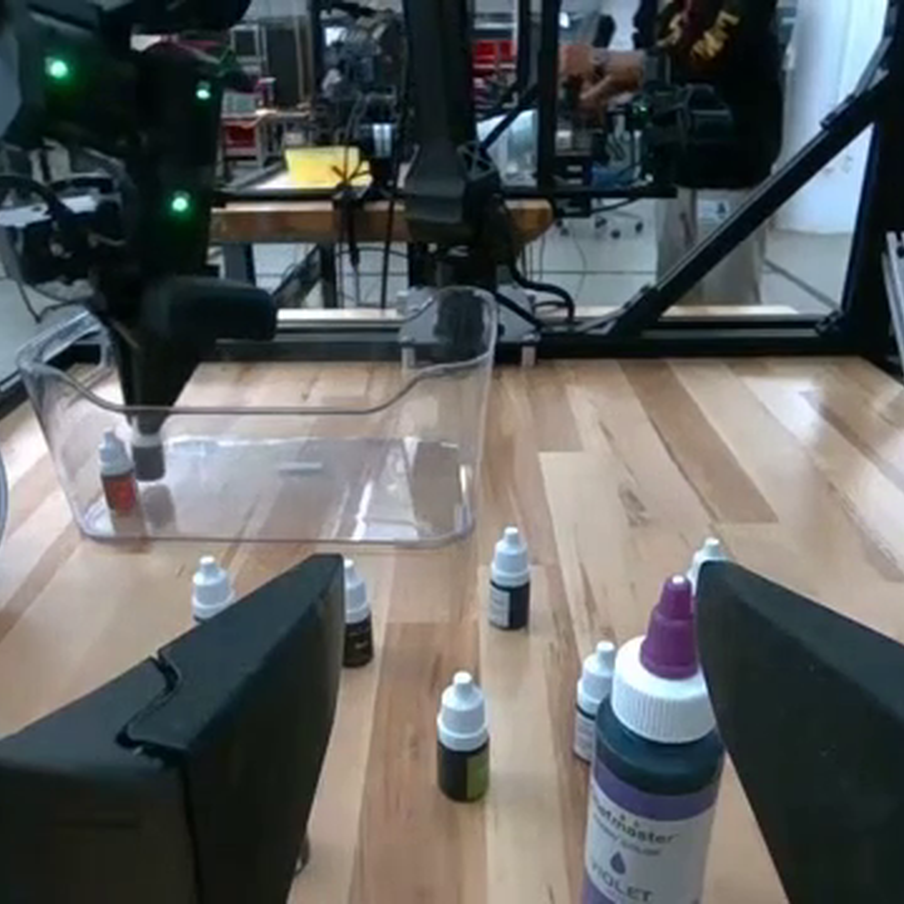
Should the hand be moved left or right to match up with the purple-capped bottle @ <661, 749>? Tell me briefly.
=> Relative to the end effector, the purple-capped bottle @ <661, 749> falls on the right.
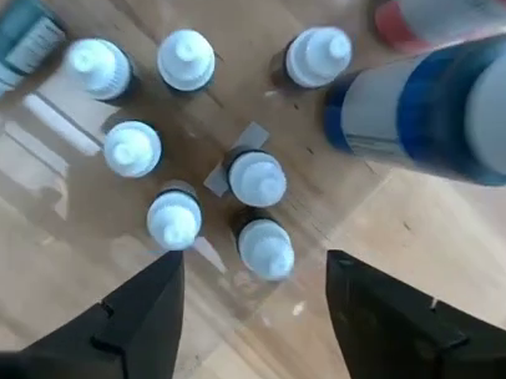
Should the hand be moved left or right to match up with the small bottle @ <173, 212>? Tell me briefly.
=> Relative to the end effector, the small bottle @ <173, 212> falls on the left.
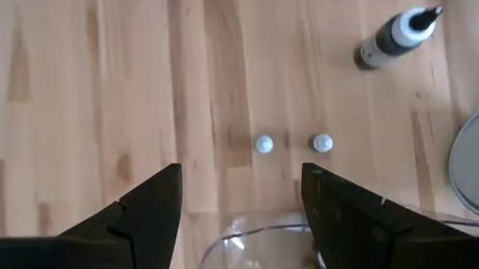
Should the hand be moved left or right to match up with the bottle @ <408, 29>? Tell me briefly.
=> Relative to the end effector, the bottle @ <408, 29> falls on the right.
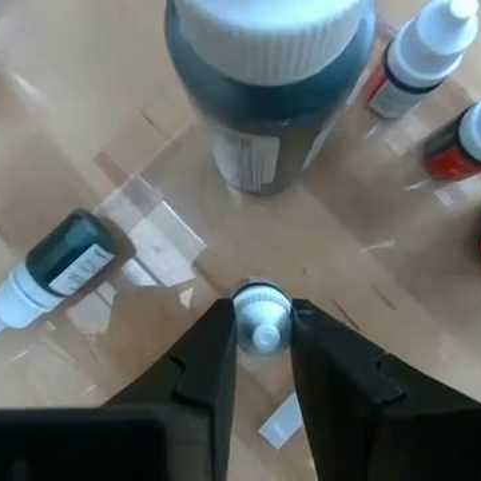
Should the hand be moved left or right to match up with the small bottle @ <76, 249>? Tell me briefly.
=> Relative to the end effector, the small bottle @ <76, 249> falls on the left.
